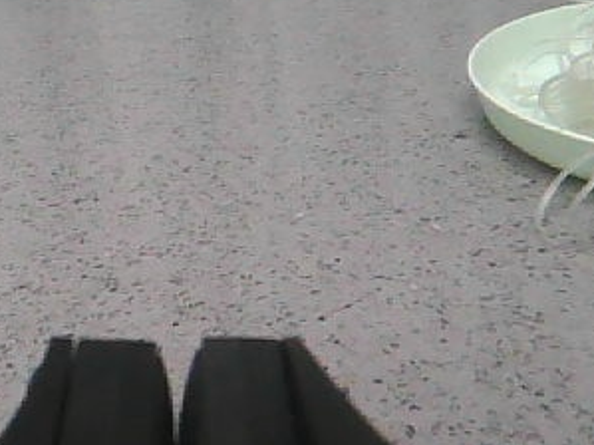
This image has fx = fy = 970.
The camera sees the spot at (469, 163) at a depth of thirty-six centimetres.
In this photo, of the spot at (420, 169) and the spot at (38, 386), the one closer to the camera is the spot at (38, 386).
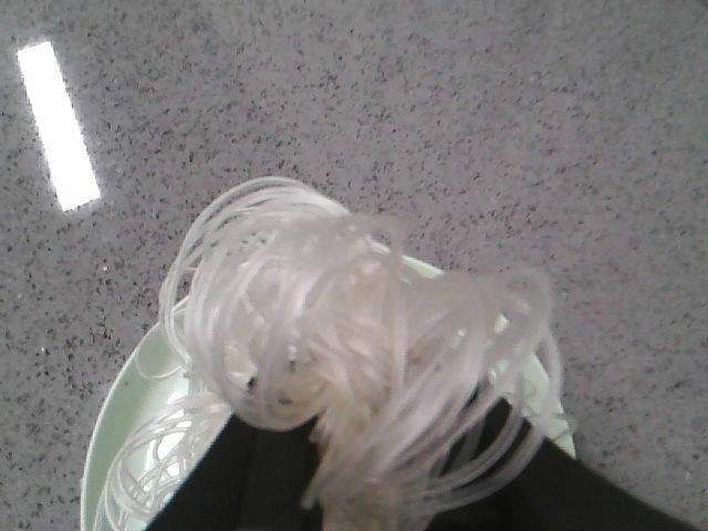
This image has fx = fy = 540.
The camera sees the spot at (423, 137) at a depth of thirty-one centimetres.
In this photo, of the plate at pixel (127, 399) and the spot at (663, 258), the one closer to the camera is the plate at pixel (127, 399).
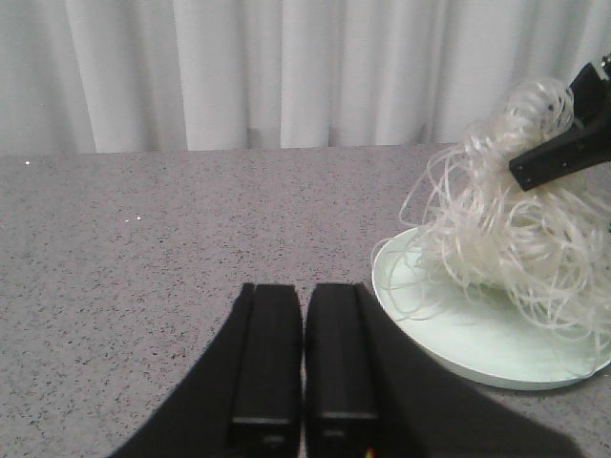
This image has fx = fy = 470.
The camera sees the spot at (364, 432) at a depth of eight centimetres.
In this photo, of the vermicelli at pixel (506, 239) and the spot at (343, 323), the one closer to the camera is the spot at (343, 323).
